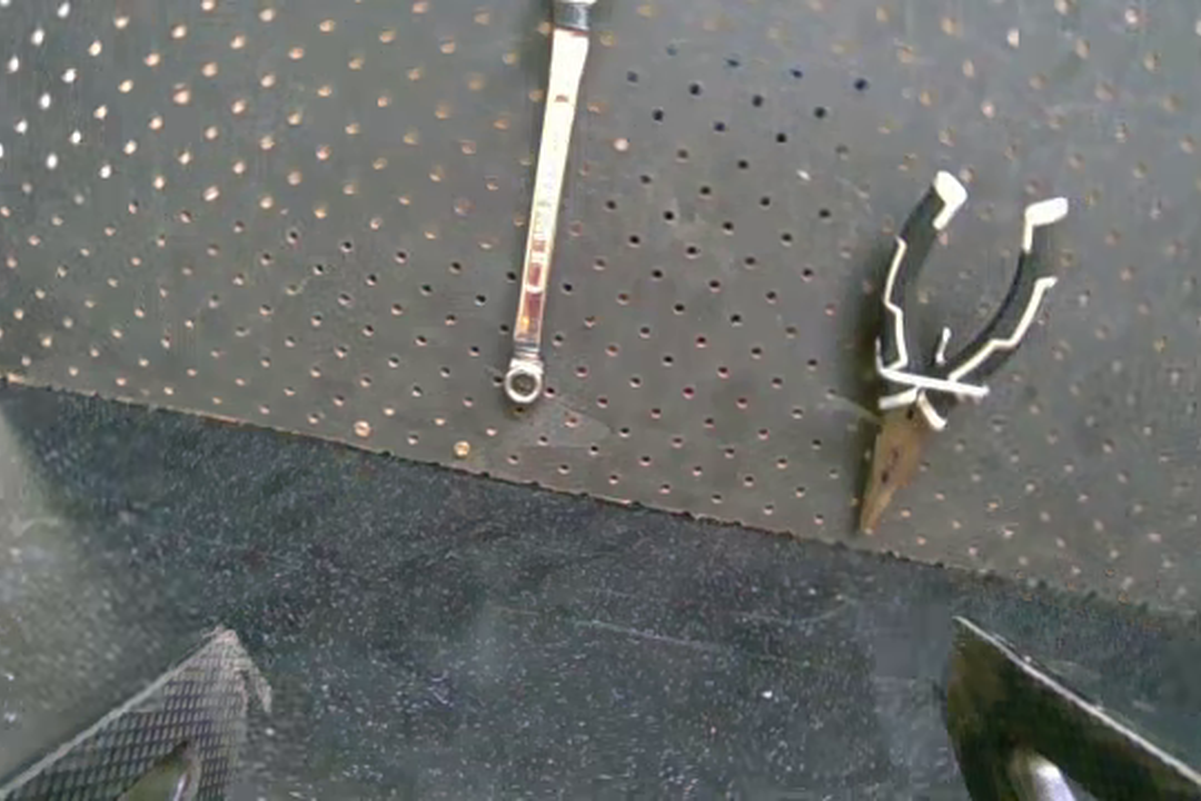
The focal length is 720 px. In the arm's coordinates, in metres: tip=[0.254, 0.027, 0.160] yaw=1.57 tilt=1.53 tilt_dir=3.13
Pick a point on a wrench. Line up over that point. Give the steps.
Wrench: at (537, 223)
Where the gripper would land: below the picture
Error right in the picture ≈ -0.031 m
Error up in the picture ≈ 0.245 m
Picture right, in the arm's axes = (cos(yaw), sin(yaw)) = (cos(1.57), sin(1.57)) = (0.001, 1.000)
Picture up, in the arm's axes = (-sin(yaw), cos(yaw)) = (-1.000, 0.001)
Move = error right · picture right + error up · picture up = -0.031 · (0.001, 1.000) + 0.245 · (-1.000, 0.001) = (-0.245, -0.031) m
Target = tip + move = (0.254, 0.027) + (-0.245, -0.031) = (0.009, -0.004) m
Length of the move = √((-0.245)² + (-0.031)²) = 0.247 m
Already lined up (within 0.02 m)? 0.247 ≥ 0.02, so no
